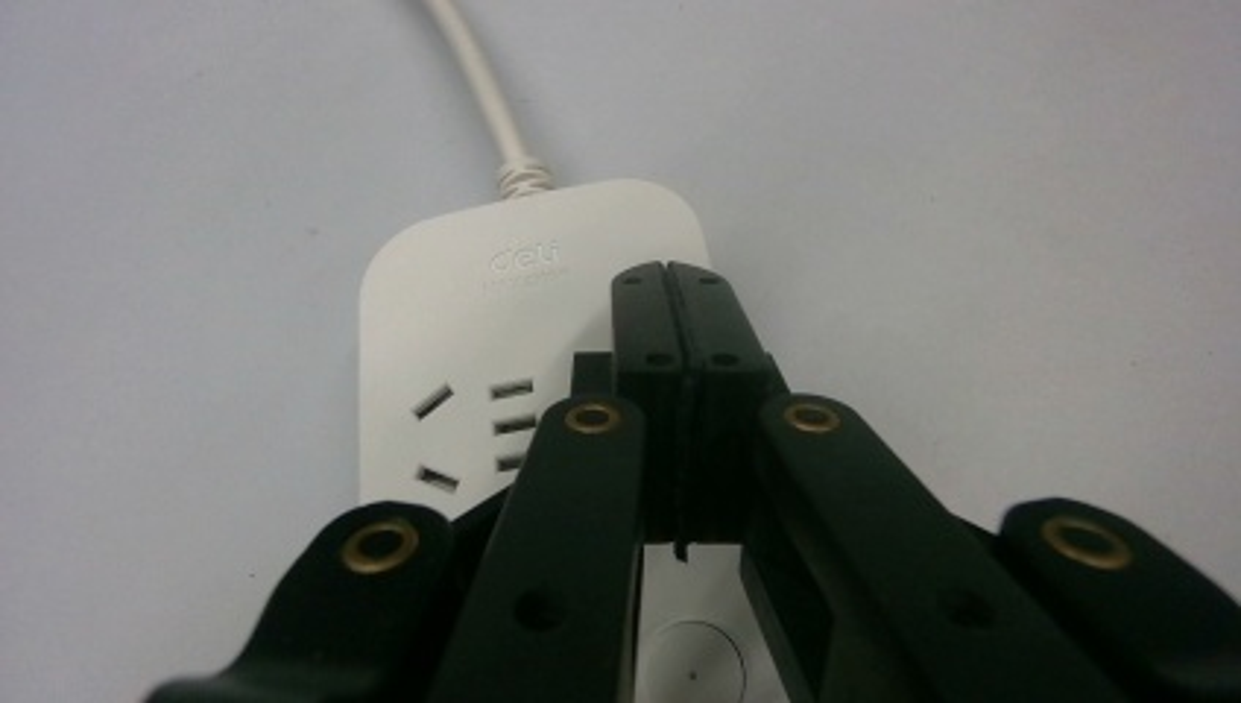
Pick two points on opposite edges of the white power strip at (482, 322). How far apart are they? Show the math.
Actual span ≈ 7.1 cm
Endpoints: (359, 461), (609, 181)
Apparent span = √((609 - 359)² + (461 - 181)²) = 375 px
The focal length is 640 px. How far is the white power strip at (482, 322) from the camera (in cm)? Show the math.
Distance from the camera = focal length · actual span / apparent span = 640 · 7.1 / 375 = 12.1 cm
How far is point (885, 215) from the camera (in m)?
0.151
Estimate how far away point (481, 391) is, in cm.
11.6
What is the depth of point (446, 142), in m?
0.178
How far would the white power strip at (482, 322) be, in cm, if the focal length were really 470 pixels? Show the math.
Distance from the camera = focal length · actual span / apparent span = 470 · 7.1 / 375 = 8.9 cm
